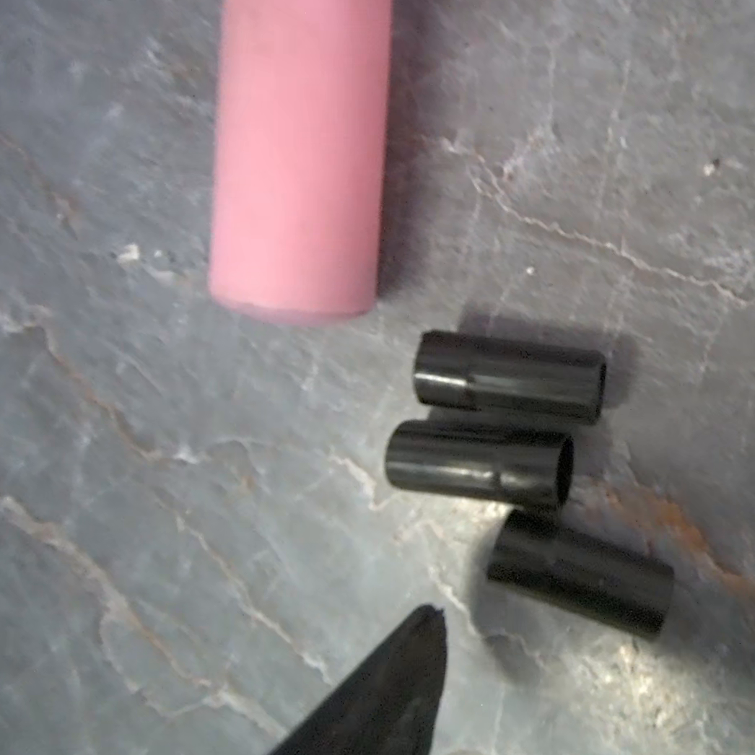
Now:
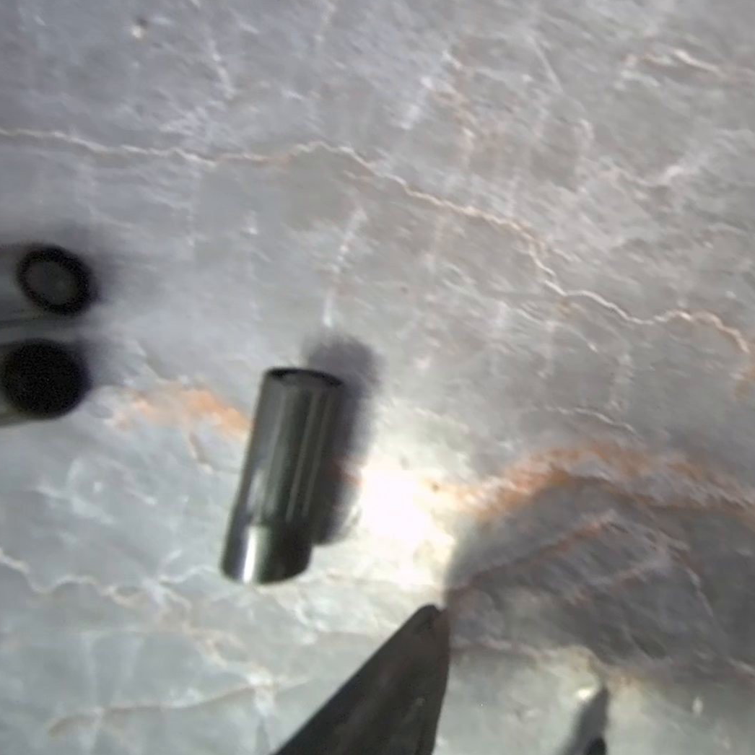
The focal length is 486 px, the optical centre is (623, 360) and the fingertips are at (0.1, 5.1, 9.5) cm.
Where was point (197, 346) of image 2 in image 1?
[679, 463]
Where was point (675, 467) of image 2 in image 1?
out of view
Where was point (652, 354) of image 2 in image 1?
out of view
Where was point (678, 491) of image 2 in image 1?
out of view
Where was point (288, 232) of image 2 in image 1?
out of view
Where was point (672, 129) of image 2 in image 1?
out of view
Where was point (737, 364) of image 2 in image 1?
out of view
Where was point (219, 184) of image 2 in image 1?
[744, 322]
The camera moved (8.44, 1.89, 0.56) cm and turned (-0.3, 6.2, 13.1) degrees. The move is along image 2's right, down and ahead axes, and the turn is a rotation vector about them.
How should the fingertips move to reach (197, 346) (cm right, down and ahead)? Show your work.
In image 1: (679, 463)
Lens distortion: small
Corrected for the turn = (679, 463) rotated by (0.3, -6.2, -13.1) degrees = (648, 450)
Disparity in x = 648 − 197 = 451 px
Pixels from centre = 648 − 623 = 25 px
Depth = (focal length × move right − pixels from centre × move ahead) ÷ disparity = (486 × 8.44 − 25 × 0.56) ÷ 451 = (4101.84 − 14) ÷ 451 = 4087.84 ÷ 451 = 9.1 cm
Right of the camera = (x − centre x) × depth ÷ focal length = (197 − 623) × 9.1 ÷ 486 = -8.0 cm
Down from the camera = (y − centre y) × depth ÷ focal length = (346 − 360) × 9.1 ÷ 486 = -0.3 cm
From the fingertips = (right, down, depth) − fingertips = (-8.0, -0.3, 9.1) − (0.1, 5.1, 9.5) = (-8.1, -5.4, -0.4) cm
Is that point where the fingertips would close? no
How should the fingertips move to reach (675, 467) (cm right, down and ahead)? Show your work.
In image 1: out of view, so can't triangulate
Estimated depth ≈ 9.4 cm
Right of the camera ≈ 1.0 cm
Down from the camera ≈ 1.9 cm
From the fingertips = (right, down, depth) − fingertips = (1.0, 1.9, 9.4) − (0.1, 5.1, 9.5) = (0.9, -3.2, -0.1) cm
Is that point where the fingertips would close? no
